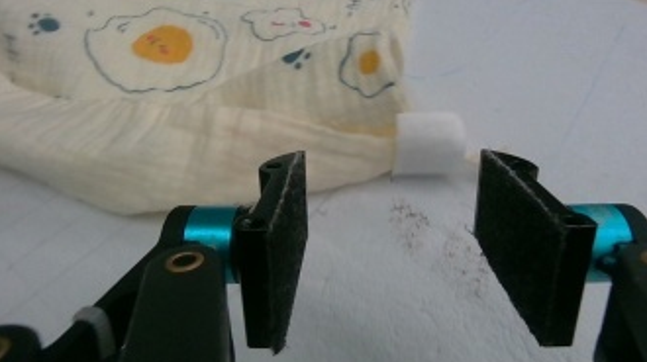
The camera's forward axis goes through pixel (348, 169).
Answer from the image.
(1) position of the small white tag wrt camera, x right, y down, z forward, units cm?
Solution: [3.5, -1.1, 18.7]
